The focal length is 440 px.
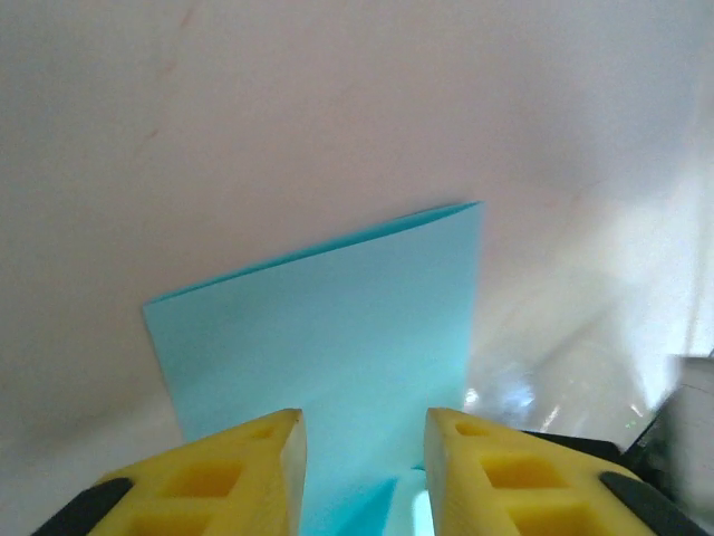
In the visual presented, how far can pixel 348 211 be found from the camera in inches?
4.40

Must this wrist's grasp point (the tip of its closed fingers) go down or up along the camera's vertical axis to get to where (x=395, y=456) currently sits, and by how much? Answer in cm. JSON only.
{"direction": "down", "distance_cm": 3.4}

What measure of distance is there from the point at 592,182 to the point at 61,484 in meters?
0.204

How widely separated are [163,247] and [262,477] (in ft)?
0.158

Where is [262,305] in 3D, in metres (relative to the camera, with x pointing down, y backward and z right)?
(0.009, -0.105, -0.023)

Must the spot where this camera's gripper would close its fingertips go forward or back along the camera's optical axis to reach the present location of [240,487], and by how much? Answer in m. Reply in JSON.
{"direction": "back", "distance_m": 0.031}

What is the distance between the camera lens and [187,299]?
3.67 inches

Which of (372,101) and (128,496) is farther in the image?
(372,101)

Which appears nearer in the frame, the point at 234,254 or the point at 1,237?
the point at 1,237

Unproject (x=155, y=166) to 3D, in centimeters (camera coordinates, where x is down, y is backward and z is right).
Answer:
(-1.9, -8.1, -3.8)

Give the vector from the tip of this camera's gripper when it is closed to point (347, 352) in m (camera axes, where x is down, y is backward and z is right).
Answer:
(-0.010, -0.034, -0.004)

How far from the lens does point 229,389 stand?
10.7 cm

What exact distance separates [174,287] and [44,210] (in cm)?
2.7

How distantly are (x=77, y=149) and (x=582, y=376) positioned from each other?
0.877 feet

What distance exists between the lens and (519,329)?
18.7 centimetres

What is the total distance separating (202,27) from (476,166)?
88 mm

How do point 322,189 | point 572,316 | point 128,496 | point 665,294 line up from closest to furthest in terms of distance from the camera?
point 128,496
point 322,189
point 572,316
point 665,294

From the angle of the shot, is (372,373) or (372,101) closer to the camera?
(372,101)

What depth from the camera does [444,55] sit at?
115 mm

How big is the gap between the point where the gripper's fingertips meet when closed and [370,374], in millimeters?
44

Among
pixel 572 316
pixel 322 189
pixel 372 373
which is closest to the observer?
pixel 322 189

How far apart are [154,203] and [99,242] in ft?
0.039

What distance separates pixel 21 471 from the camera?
8.4cm

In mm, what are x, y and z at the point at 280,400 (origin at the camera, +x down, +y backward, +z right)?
(36, -118, -21)

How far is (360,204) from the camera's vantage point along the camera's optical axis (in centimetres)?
11.3

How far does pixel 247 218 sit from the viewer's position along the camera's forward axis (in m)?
0.096

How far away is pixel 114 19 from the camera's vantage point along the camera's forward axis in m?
0.071
